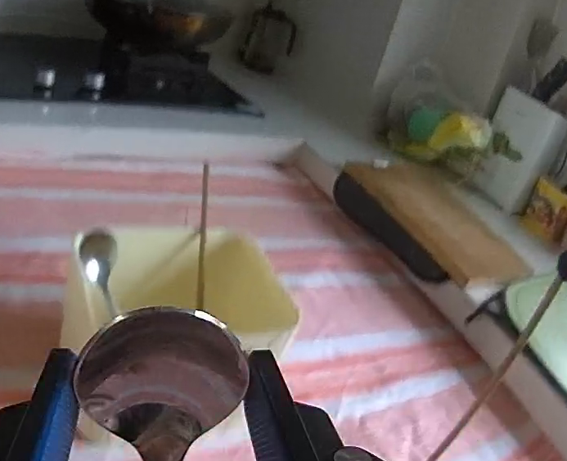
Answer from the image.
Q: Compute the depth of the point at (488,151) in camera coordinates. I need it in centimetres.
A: About 107.1 centimetres.
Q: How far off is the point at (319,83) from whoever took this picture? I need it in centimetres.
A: About 122.4 centimetres.
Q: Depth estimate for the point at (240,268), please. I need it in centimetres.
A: About 44.6 centimetres.
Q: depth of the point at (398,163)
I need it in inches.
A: About 40.5 inches.
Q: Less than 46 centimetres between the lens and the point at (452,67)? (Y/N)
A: N.
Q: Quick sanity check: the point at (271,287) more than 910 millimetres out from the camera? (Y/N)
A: N.
